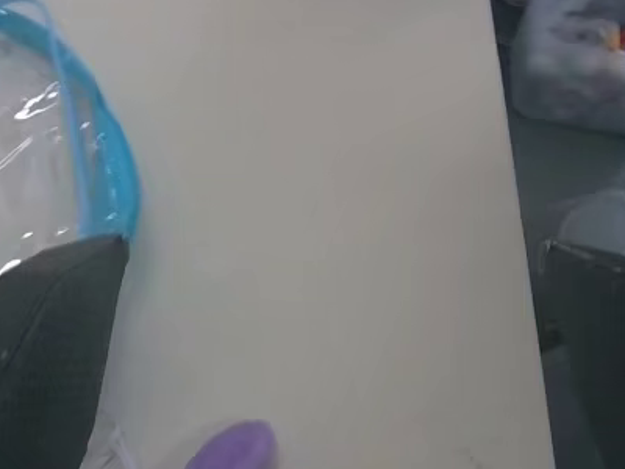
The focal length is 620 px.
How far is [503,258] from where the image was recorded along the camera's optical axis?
0.29 metres

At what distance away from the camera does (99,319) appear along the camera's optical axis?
0.09 meters

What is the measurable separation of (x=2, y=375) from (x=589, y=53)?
116.6 centimetres

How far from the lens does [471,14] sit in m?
0.41

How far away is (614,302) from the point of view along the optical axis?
0.08 meters

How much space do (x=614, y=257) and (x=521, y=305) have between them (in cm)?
20.0

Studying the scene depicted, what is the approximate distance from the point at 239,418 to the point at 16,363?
183 mm

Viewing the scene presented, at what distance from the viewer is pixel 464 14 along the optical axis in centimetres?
40.4

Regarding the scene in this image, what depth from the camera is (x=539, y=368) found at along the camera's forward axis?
0.863 ft

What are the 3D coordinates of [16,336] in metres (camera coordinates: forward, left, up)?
(0.065, 0.032, -0.011)

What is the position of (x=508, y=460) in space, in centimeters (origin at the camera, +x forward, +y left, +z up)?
(23.8, -7.5, -8.7)

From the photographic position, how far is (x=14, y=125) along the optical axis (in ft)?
1.01

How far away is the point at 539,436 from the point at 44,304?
22.5 cm

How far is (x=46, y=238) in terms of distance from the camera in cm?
26.7

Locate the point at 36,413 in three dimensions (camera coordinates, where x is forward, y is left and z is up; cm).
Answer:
(6.7, 3.1, -2.0)

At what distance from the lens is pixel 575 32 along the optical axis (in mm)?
1124
